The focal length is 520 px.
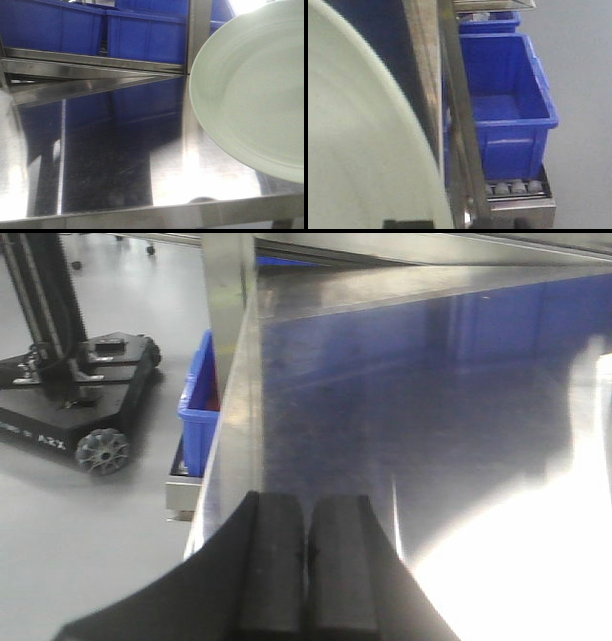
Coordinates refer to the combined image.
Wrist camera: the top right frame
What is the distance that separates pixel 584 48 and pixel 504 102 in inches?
24.53

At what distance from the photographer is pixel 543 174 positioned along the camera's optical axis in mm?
1139

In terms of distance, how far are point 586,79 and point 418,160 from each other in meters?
1.67

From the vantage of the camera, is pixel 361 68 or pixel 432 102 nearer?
pixel 361 68

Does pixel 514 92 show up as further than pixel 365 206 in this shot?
Yes

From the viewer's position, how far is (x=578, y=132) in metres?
1.54

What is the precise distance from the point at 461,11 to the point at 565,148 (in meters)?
0.83

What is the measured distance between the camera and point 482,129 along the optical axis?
1.03 meters

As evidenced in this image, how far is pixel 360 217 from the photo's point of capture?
0.15 metres

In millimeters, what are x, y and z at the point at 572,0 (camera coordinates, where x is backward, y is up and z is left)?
(-2132, 463, -457)

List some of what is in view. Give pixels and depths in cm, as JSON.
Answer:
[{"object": "blue bin", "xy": [504, 104], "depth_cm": 135.8}]

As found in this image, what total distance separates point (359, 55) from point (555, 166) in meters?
1.36

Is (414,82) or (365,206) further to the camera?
(414,82)

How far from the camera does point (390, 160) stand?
0.13 m

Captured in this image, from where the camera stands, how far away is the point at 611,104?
1617mm

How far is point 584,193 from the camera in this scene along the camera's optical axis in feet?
4.47

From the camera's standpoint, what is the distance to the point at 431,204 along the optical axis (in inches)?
4.47

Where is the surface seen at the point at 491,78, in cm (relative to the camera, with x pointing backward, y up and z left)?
(-138.0, 9.5, -8.3)
